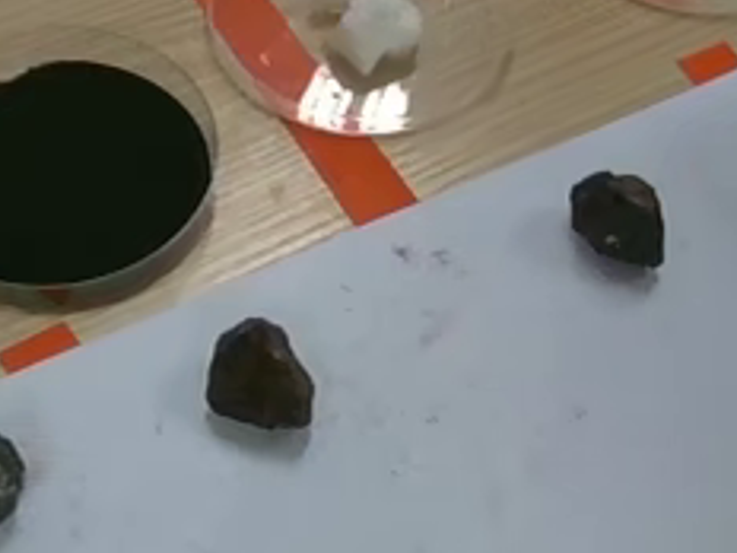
Give an estimate of the distance between the dark rock at (x=255, y=386) and the white block at (x=376, y=30). [centimeters] 12.4
What distance is the white block at (x=376, y=30) from the camera at (centimeters)? 35.9
With the gripper opened to 5 centimetres, will the dark rock at (x=255, y=386) fit between the fingers? yes
